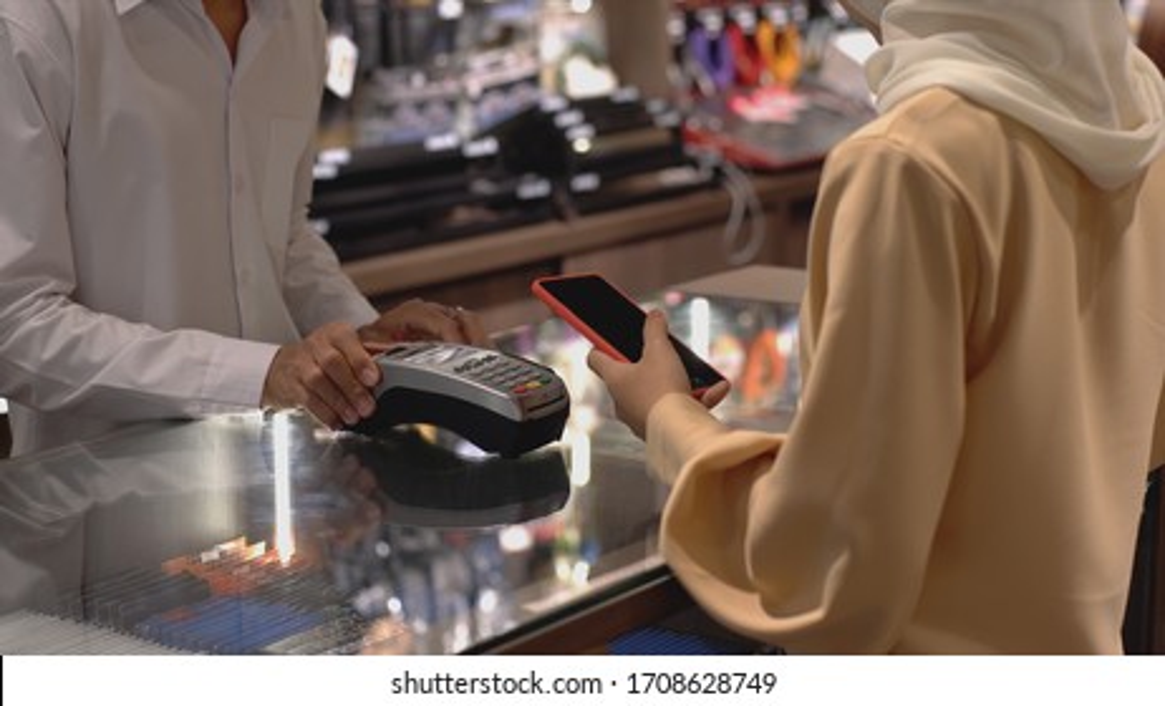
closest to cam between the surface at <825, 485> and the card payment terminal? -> the surface at <825, 485>
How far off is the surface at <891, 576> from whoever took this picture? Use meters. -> 1.7 meters
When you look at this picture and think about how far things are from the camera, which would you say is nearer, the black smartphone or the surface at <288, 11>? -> the black smartphone
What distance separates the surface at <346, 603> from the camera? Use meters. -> 1.9 meters
